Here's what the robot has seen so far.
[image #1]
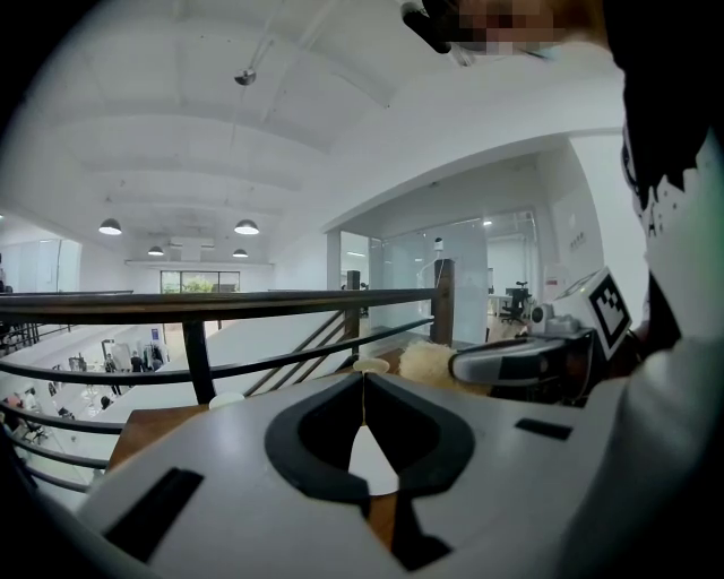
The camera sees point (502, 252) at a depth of 2.6 metres.
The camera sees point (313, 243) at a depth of 3.6 metres.
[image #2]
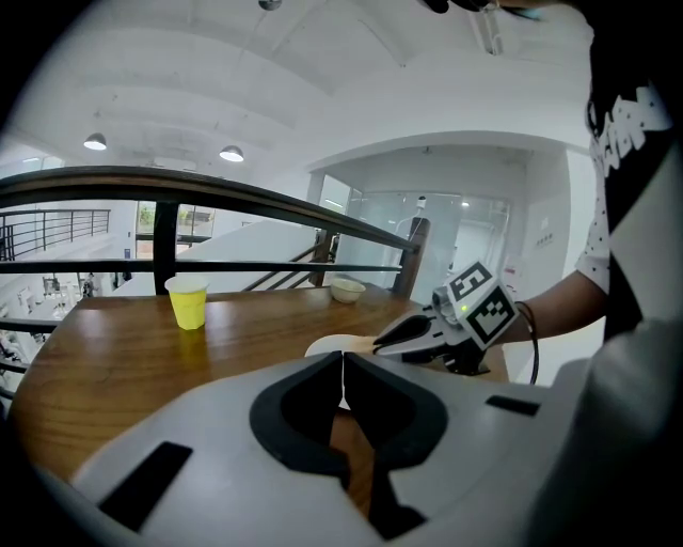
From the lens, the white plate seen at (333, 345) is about 0.3 metres away.
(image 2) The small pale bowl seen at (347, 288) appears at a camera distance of 0.5 metres.
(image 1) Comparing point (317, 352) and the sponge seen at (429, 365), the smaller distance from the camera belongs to the sponge seen at (429, 365).
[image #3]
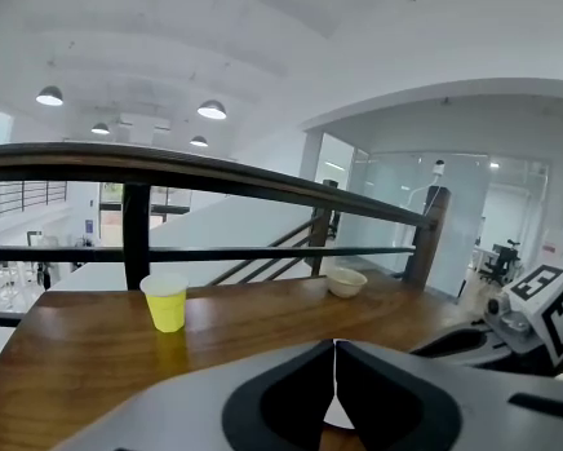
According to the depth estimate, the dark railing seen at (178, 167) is 0.4 metres from the camera.
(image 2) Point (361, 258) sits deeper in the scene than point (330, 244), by 1.3 metres.
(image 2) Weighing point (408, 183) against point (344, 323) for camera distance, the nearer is point (344, 323).
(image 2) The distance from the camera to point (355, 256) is 3.9 metres.
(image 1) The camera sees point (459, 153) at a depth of 1.2 metres.
